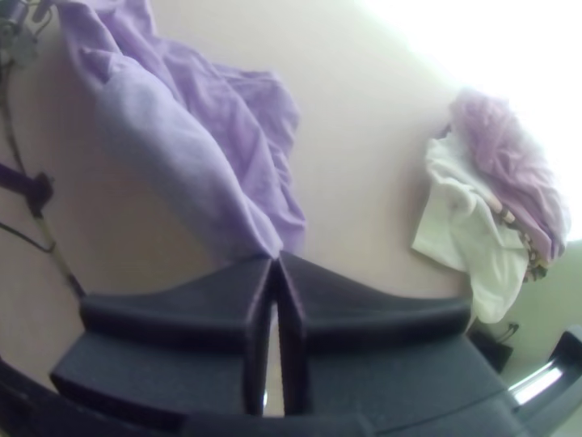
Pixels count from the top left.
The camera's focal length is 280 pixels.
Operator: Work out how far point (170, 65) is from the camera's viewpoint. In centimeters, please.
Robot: 33.3
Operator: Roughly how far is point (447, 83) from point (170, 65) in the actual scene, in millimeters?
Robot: 504
